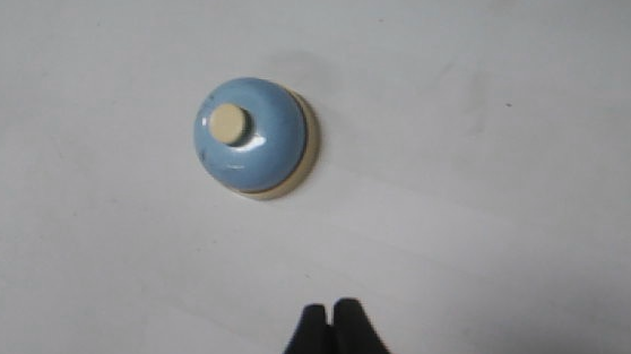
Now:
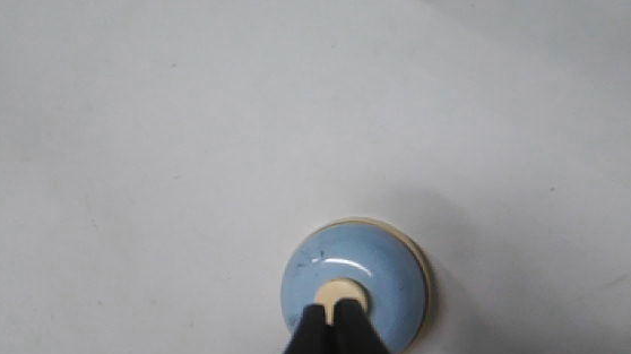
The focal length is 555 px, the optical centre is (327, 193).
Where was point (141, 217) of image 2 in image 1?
[93, 138]
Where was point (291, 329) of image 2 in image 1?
[205, 164]
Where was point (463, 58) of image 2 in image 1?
out of view
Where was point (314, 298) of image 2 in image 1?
[208, 121]
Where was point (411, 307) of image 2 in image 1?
[287, 120]
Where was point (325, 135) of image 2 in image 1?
[213, 36]
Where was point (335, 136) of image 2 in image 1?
[221, 34]
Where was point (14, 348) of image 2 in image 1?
[16, 268]
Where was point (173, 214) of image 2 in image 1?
[116, 128]
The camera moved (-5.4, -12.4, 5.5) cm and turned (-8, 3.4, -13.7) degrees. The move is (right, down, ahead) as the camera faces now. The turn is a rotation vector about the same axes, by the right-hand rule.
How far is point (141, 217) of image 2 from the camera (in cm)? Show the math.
Match in image 1: (93, 138)
Lens distortion: small
Corrected for the turn = (93, 138) rotated by (8, -3.4, 13.7) degrees = (76, -6)
Shift in y = -6 - 217 = -223 px
Pixels from centre = -6 - 193 = -199 px
Depth = (focal length * move down - pixels from centre * move ahead) / shift = (555 * (-12.4) - (-199) * 5.5) / (-223) = (-6882 - (-1094.5)) / (-223) = -5787.5 / (-223) = 26.0 cm
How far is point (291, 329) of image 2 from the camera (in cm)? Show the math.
Match in image 1: (205, 164)
Lens distortion: small
Corrected for the turn = (205, 164) rotated by (8, -3.4, 13.7) degrees = (187, 52)
Shift in y = 52 - 329 = -277 px
Pixels from centre = 52 - 193 = -141 px
Depth = (focal length * move down - pixels from centre * move ahead) / shift = (555 * (-12.4) - (-141) * 5.5) / (-277) = (-6882 - (-775.5)) / (-277) = -6106.5 / (-277) = 22.0 cm
